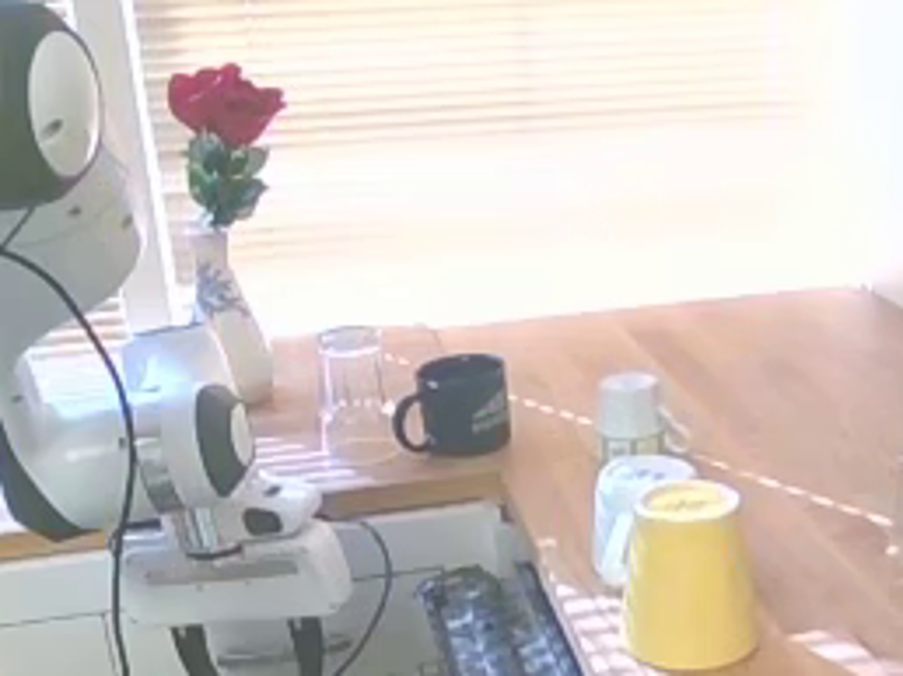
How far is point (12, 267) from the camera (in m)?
0.815
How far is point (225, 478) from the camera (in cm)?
101.3
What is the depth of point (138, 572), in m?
1.162
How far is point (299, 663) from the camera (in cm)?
117.1
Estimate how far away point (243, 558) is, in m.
1.135
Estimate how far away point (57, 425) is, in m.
0.993
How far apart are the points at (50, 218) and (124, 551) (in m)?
0.431
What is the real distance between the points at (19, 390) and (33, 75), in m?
0.342
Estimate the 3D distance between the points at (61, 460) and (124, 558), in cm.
19.2
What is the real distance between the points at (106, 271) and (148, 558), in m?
0.376
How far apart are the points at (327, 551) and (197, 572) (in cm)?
11.6
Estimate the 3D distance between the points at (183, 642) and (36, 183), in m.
0.605
